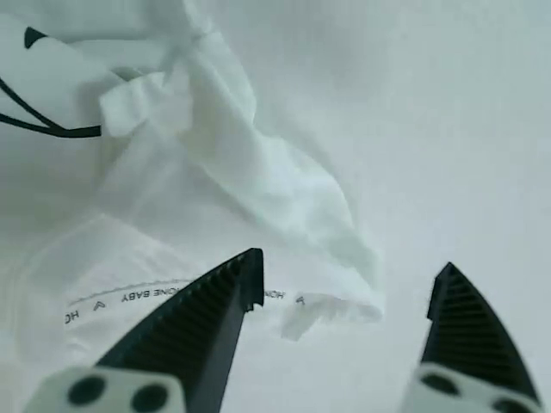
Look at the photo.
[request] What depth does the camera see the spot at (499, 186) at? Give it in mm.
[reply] about 207 mm
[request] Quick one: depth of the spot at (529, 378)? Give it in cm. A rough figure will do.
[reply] about 8 cm
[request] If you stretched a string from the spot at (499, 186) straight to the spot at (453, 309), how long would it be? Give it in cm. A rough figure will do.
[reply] about 13 cm
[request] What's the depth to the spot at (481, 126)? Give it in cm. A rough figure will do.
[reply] about 20 cm
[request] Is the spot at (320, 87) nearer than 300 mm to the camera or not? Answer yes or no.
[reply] yes
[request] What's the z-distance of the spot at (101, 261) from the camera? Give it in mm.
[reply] about 173 mm
